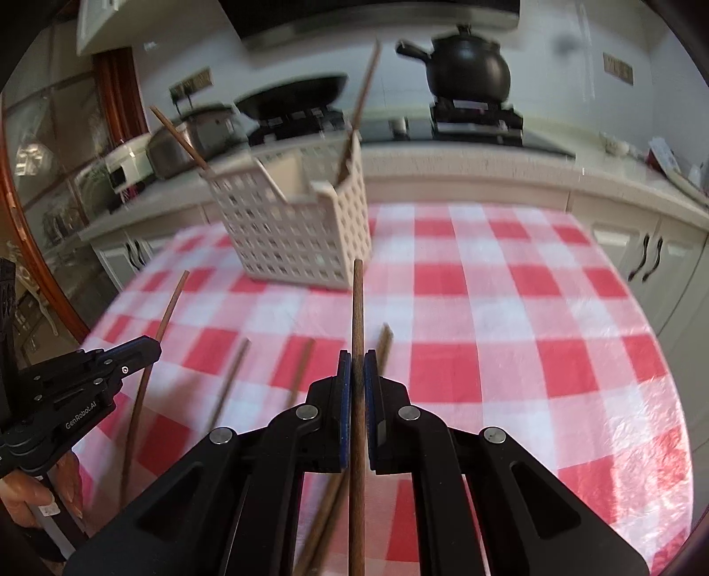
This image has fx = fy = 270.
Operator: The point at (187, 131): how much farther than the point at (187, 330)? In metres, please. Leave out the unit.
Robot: 0.342
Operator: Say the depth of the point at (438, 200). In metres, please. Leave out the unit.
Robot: 0.419
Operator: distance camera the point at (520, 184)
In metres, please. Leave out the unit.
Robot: 0.358
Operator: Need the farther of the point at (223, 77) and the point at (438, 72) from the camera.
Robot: point at (223, 77)
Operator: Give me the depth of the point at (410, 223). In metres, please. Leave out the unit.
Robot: 0.383
